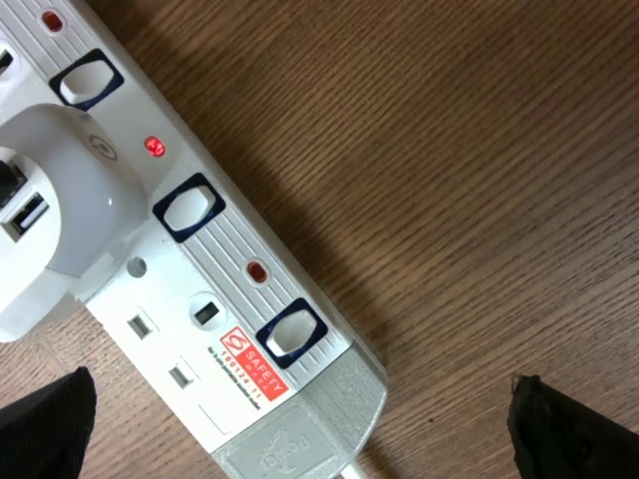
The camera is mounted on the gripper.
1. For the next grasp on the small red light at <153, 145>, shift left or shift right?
left
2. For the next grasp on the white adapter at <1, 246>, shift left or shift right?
left
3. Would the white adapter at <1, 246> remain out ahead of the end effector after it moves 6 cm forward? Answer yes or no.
no
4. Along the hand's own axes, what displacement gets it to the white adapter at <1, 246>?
8.0 cm left, then 2.2 cm up, then 3.0 cm forward
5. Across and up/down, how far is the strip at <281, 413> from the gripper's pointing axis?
0.8 cm left, then 4.3 cm down
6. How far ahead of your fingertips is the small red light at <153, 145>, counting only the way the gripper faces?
7.1 cm
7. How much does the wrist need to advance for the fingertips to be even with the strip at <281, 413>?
3.6 cm
